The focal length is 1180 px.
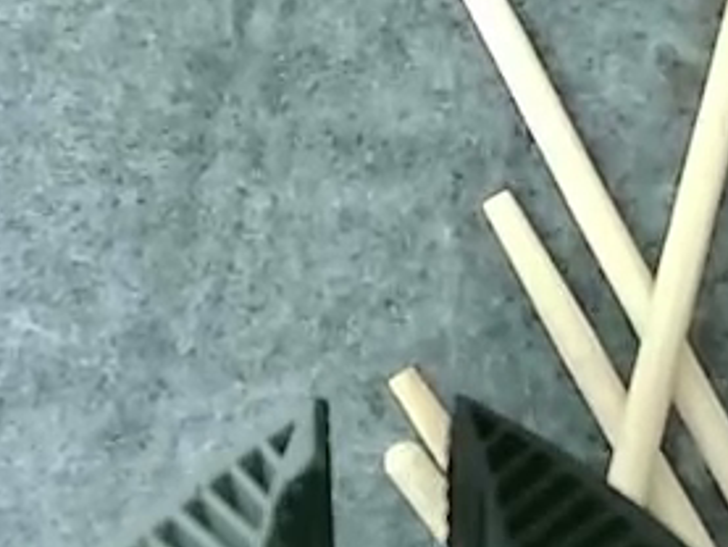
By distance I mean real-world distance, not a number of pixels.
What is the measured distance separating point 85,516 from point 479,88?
0.277 feet

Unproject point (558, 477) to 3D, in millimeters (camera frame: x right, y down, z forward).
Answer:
(20, 20, 119)

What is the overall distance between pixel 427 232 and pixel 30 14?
6.8 cm

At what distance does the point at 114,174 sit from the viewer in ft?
0.583

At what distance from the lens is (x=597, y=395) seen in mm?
167

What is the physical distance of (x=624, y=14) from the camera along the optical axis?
0.174 meters

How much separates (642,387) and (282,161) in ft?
0.202

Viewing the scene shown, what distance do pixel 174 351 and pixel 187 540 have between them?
7.0 cm

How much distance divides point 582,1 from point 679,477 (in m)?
0.071

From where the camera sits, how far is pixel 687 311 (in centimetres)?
16.6

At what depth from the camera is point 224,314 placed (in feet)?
0.574

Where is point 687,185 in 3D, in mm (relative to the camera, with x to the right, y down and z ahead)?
(47, -13, 169)

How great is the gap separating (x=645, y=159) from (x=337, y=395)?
0.186ft

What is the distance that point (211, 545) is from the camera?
10.5 centimetres

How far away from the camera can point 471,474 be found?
0.124 meters

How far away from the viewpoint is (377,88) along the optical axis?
176 mm

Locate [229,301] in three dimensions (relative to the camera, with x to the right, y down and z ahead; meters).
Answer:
(-0.020, 0.004, 0.175)

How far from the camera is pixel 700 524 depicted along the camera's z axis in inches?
6.51
